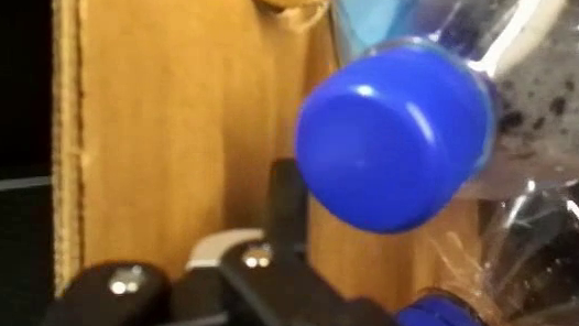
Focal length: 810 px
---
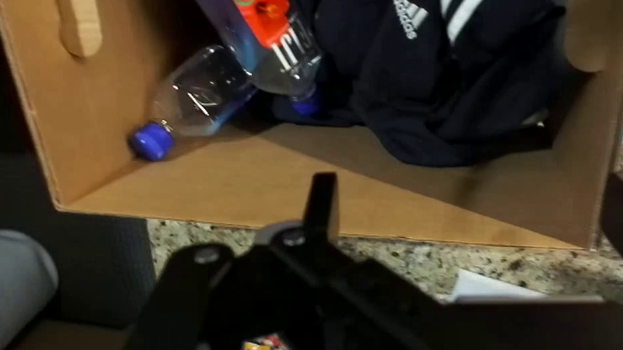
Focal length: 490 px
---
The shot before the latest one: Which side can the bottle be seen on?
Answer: right
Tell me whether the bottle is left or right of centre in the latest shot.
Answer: left
